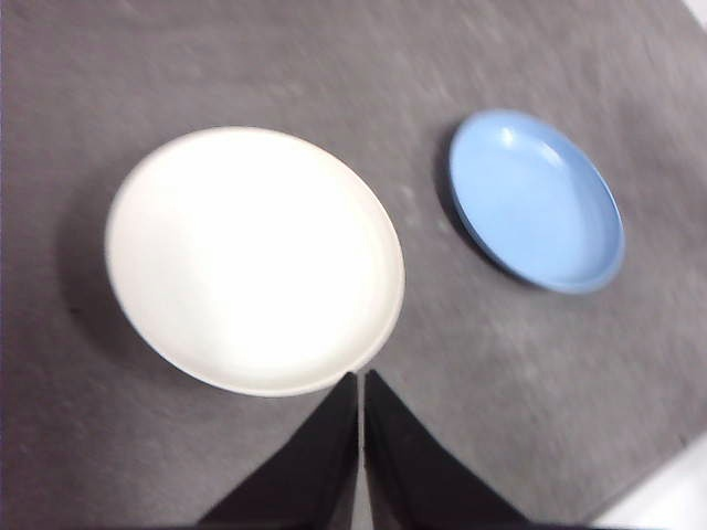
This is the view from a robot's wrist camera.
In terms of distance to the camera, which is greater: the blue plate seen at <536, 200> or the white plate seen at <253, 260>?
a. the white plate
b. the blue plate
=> b
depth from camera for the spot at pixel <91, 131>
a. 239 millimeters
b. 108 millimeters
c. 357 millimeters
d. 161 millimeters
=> c
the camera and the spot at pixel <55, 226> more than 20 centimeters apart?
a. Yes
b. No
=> a
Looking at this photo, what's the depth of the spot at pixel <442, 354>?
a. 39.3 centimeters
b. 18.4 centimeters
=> a
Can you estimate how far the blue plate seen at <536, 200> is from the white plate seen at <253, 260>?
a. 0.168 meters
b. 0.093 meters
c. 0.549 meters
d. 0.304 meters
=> d
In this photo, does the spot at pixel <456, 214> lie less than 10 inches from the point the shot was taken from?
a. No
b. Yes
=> a
